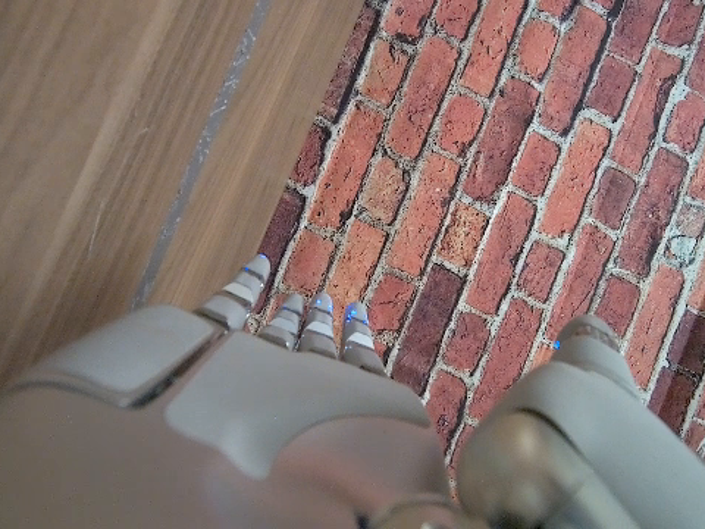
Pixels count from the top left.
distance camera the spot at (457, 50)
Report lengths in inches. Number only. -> 20.6
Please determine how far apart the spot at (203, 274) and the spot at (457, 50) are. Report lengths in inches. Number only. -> 19.2
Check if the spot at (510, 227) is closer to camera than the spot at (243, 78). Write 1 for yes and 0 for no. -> 0
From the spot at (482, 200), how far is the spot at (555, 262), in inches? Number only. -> 5.9
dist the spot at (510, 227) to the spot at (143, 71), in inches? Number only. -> 19.7
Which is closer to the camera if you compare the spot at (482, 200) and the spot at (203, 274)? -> spot at (203, 274)
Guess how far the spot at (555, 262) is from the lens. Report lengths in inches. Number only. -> 20.4
